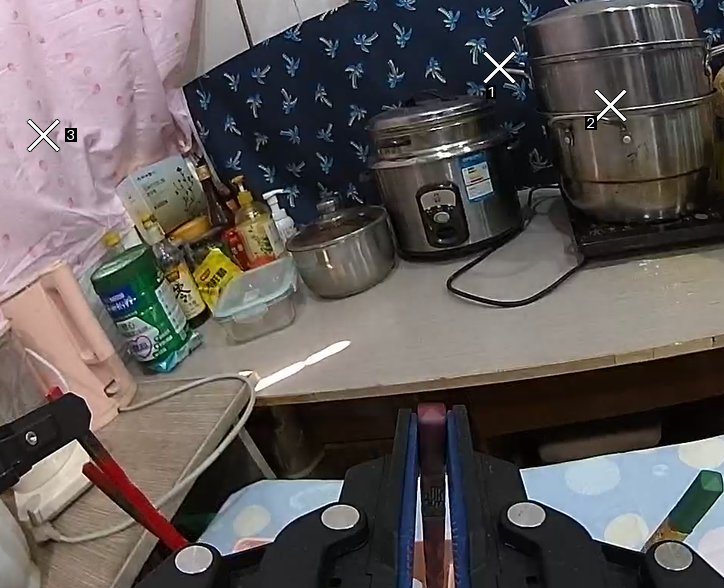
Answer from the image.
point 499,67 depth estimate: 0.863 m
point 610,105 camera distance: 0.527 m
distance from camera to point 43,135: 0.726 m
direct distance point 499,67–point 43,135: 0.922 m
